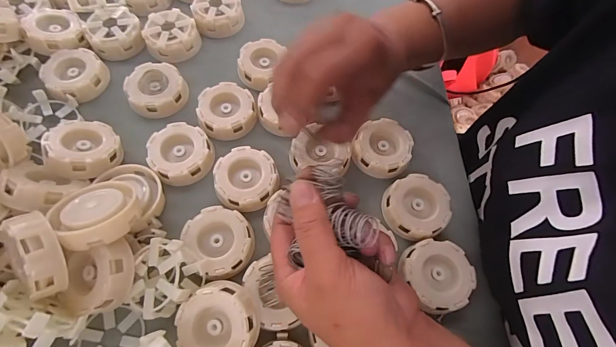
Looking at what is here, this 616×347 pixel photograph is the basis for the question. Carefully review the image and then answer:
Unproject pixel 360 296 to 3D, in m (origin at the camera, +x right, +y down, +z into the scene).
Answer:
(0.031, 0.071, 0.188)

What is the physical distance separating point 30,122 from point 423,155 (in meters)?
0.41

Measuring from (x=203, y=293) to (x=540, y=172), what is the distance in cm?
26.9

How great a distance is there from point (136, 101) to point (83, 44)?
11.2 cm

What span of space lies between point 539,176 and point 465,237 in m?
0.11

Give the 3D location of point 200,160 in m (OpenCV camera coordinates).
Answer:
(-0.104, -0.013, 0.316)

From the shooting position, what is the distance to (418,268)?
288 millimetres

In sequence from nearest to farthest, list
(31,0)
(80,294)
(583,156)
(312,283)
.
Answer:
(312,283) → (583,156) → (80,294) → (31,0)

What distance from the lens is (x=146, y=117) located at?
0.35m

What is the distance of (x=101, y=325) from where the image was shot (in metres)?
0.27

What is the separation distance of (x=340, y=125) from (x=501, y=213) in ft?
0.50

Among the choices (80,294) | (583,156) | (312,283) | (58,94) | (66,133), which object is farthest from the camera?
(58,94)

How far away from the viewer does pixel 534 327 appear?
0.22 m

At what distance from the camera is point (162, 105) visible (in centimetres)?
34.4

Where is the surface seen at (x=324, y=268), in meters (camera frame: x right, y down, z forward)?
(0.009, 0.055, 0.186)

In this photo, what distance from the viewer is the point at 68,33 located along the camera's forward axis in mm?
361

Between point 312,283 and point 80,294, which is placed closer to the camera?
point 312,283

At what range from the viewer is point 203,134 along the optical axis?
32.8 cm

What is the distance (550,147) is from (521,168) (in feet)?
0.08

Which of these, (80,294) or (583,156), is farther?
(80,294)

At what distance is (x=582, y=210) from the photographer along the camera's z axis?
21.8 cm

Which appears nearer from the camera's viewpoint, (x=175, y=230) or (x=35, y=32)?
(x=175, y=230)

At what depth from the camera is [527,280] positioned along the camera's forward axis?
0.735 feet
